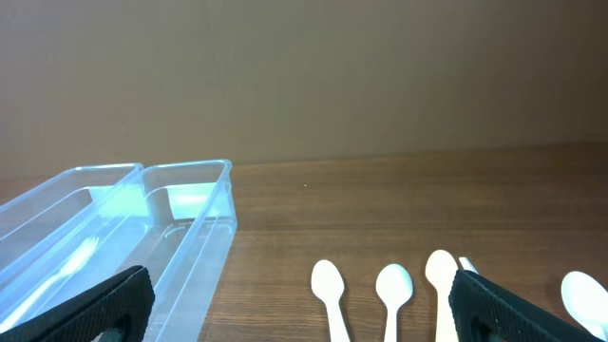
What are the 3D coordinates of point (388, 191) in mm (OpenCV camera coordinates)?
(139, 35, 494)

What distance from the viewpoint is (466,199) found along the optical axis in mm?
448

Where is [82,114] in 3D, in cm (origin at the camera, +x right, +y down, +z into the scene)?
(-45.8, -11.6, 63.9)

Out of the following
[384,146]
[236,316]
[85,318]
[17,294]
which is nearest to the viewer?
[85,318]

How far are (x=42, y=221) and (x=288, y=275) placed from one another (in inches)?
13.52

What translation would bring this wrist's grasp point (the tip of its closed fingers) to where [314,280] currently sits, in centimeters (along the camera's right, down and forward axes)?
(1.5, 8.3, 23.3)

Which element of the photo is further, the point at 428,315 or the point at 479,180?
the point at 479,180

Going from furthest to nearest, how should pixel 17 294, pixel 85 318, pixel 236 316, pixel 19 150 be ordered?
pixel 19 150
pixel 17 294
pixel 236 316
pixel 85 318

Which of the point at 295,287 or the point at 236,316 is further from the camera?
the point at 295,287

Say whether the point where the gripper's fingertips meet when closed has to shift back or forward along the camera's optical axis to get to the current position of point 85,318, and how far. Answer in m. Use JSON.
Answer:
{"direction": "back", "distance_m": 0.028}

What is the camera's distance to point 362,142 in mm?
612

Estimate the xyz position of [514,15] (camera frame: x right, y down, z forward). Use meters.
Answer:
(0.342, -0.247, 0.490)

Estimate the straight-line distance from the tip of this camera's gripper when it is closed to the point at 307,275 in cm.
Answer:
26.7

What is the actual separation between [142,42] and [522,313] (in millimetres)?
654

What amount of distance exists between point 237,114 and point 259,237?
0.283m

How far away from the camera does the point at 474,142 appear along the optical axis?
1.944ft

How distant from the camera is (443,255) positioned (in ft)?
1.098

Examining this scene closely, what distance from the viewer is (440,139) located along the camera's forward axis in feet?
1.954

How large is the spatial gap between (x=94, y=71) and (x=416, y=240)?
2.126ft

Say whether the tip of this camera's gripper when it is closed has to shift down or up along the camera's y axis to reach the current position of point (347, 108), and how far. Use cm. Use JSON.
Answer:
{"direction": "up", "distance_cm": 15.0}

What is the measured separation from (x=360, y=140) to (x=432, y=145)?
0.464 feet

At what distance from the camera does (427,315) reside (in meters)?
0.285

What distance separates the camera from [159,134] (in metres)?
0.644

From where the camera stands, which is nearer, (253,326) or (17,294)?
(253,326)

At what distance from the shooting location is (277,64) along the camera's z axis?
1.829 feet

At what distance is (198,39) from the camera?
0.549 meters

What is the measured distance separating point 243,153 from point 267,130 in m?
0.075
